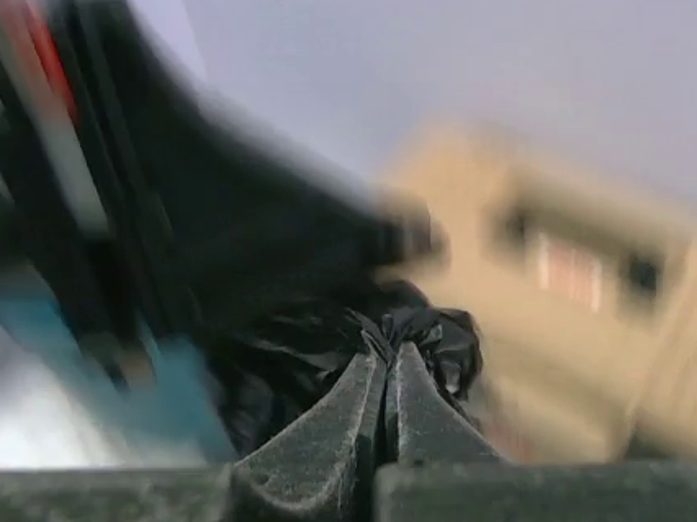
Query: I need to know: is the surface at (x=285, y=45) over 43 in from the camera? Return a boolean.
Result: False
Query: What distance separates the surface at (x=38, y=46) from the surface at (x=285, y=45)?
Result: A straight line from the surface at (x=38, y=46) to the surface at (x=285, y=45) would be 25.7 in long.
Query: Say the depth of the surface at (x=509, y=87).
Result: Looking through the camera, the surface at (x=509, y=87) is about 23.5 in away.
Query: How much distance separates the camera from the surface at (x=38, y=46)?
Result: The distance from the camera to the surface at (x=38, y=46) is 5.3 in.
Query: Is the camera more than 70 in away from the surface at (x=193, y=22)? Return a boolean.
Result: False
Query: Tell me how far it is between the surface at (x=193, y=22) and the surface at (x=509, y=378).
Result: The 3D distance between the surface at (x=193, y=22) and the surface at (x=509, y=378) comes to 23.9 in.
Query: Which is the more faraway one, the surface at (x=635, y=341) or the surface at (x=22, y=238)?
Result: In terms of distance to the camera, between the surface at (x=635, y=341) and the surface at (x=22, y=238) the larger belongs to the surface at (x=635, y=341).
